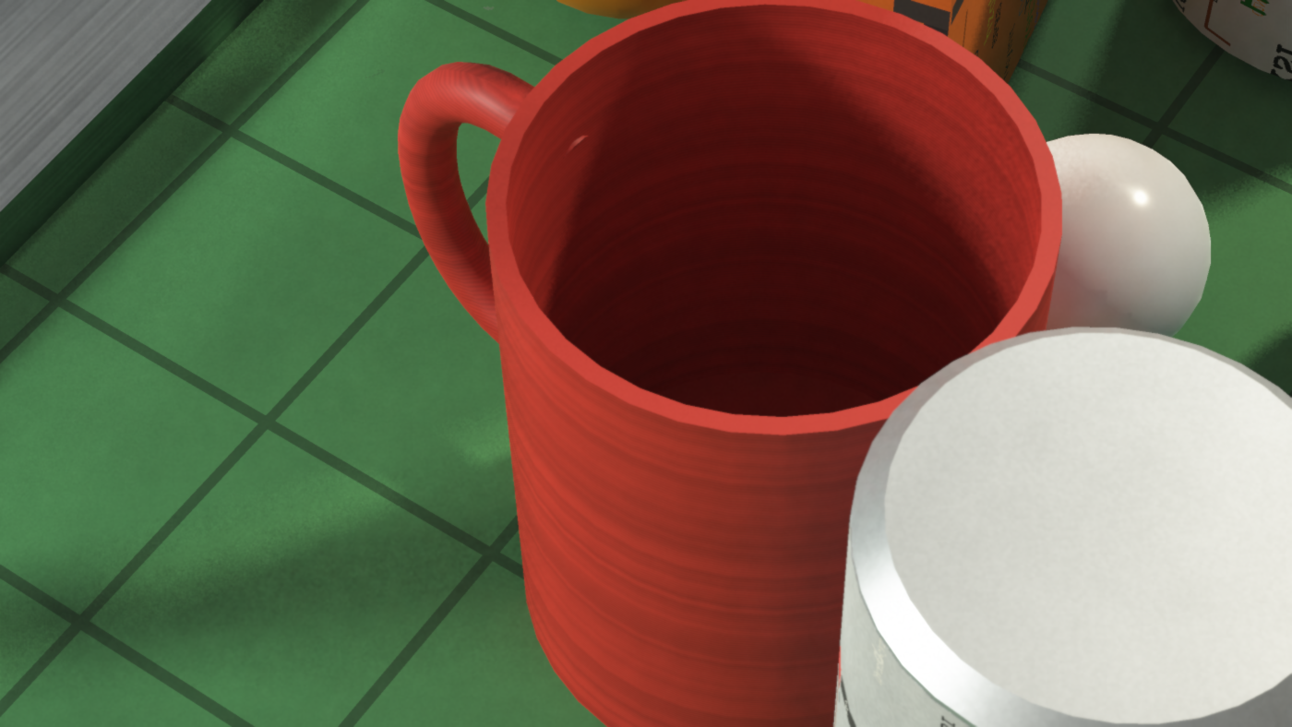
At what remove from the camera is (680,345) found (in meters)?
0.480

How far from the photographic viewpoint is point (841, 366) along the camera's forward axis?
0.485 metres

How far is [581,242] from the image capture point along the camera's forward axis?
438 mm

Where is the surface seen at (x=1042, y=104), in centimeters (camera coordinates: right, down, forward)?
(8.0, -5.2, 53.4)

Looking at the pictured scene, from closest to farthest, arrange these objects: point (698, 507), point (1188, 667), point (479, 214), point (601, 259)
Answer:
point (1188, 667)
point (698, 507)
point (601, 259)
point (479, 214)

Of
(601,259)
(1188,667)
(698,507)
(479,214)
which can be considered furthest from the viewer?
(479,214)

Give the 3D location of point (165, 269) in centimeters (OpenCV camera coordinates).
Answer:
(-9.3, -1.8, 51.3)

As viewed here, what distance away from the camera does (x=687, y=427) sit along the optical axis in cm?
36.7

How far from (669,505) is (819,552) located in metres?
0.024

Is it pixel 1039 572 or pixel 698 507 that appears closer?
pixel 1039 572

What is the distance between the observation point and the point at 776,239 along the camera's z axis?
460 mm

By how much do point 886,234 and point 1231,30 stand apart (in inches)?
4.68

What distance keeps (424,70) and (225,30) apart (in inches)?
1.68

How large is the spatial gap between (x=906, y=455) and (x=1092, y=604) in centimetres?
3.1

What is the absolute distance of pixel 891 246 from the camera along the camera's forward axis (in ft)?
1.478

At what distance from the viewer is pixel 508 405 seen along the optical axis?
0.413 meters

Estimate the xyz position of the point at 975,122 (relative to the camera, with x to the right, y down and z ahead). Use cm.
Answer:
(5.1, -3.7, 41.0)

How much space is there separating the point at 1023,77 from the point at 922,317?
3.89 inches

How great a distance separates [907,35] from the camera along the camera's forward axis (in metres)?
0.409

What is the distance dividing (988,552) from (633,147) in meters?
0.126

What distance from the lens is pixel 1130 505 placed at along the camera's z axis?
0.332 m

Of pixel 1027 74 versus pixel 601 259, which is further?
pixel 1027 74
